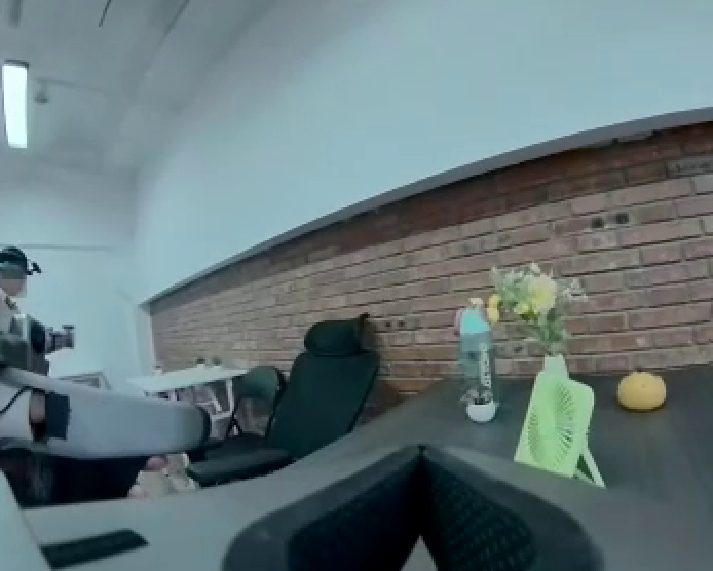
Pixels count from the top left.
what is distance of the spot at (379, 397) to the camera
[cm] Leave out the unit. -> 126.1
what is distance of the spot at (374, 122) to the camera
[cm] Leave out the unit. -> 109.6
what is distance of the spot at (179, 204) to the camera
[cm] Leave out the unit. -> 248.8
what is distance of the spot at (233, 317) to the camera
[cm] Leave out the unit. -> 211.2
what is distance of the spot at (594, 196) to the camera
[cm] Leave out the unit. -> 71.3
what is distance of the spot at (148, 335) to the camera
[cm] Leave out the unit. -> 370.7
